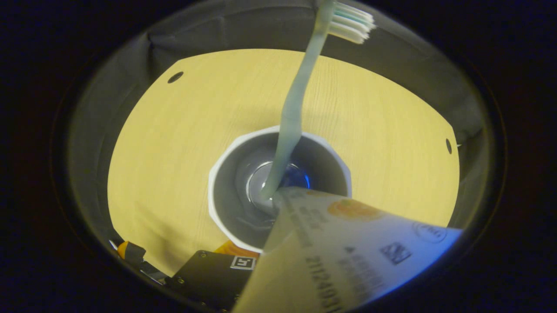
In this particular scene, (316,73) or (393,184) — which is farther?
(316,73)

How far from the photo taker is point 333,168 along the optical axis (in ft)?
0.25

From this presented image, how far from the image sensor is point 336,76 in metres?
0.21

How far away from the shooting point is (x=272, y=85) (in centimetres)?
20.0

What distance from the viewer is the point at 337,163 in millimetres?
70

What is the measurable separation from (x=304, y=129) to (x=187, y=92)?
248 mm

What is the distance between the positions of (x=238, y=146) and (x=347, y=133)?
164 mm

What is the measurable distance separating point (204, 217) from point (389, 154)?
0.29 meters

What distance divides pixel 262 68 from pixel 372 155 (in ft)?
0.85

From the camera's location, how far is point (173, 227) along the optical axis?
0.15 meters

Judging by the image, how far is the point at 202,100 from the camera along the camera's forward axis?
0.20 metres

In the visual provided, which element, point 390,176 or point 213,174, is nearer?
point 213,174

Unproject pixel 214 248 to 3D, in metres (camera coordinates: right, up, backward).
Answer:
(-0.091, -0.139, -0.142)

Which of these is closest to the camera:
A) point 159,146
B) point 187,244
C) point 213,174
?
point 213,174

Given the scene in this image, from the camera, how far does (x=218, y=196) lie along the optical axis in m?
0.07

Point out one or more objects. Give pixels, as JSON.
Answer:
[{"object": "white printed toothpaste tube", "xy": [348, 252]}]

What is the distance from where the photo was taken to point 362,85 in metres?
0.20

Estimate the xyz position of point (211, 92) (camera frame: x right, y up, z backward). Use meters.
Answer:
(-0.122, 0.139, -0.201)
